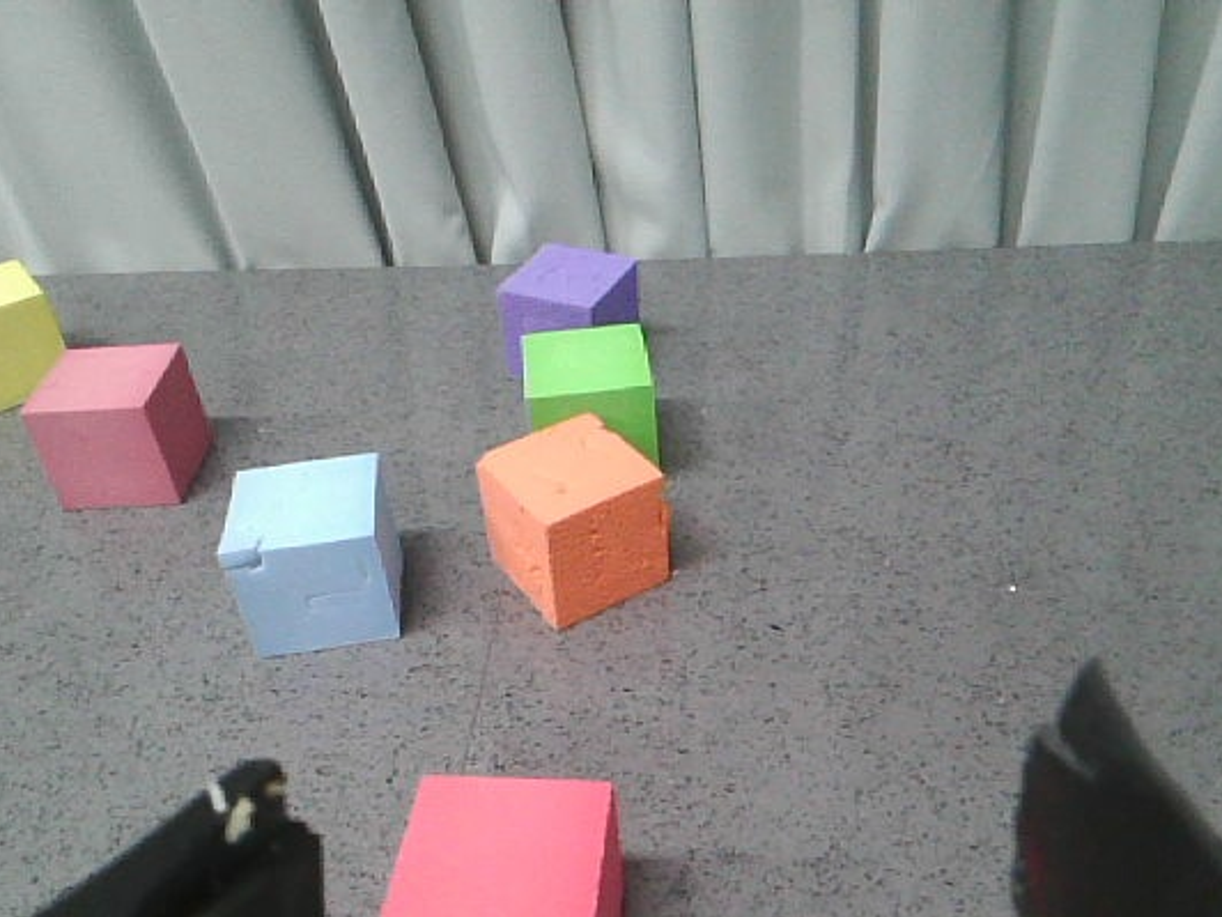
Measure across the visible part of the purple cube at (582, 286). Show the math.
Actual span ≈ 8.2 cm
Edge pixels: (503, 324), (636, 261)
Apparent span = √((636 − 503)² + (324 − 261)²) = 147 px
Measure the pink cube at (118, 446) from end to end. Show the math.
Actual span ≈ 8.0 cm
Edge pixels: (113, 349), (122, 505)
Apparent span = √((122 − 113)² + (505 − 349)²) = 156 px
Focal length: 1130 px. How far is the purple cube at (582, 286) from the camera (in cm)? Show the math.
Depth = focal length × actual span / apparent span = 1130 × 8.2 / 147 = 63.0 cm
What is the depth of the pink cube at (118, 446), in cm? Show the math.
Depth = focal length × actual span / apparent span = 1130 × 8.0 / 156 = 57.9 cm
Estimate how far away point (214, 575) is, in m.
0.540
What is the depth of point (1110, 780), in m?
0.100
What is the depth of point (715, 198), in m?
0.752
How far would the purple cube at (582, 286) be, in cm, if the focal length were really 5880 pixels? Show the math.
Depth = focal length × actual span / apparent span = 5880 × 8.2 / 147 = 328.0 cm
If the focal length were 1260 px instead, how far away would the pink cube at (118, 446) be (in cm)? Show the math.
Depth = focal length × actual span / apparent span = 1260 × 8.0 / 156 = 64.6 cm
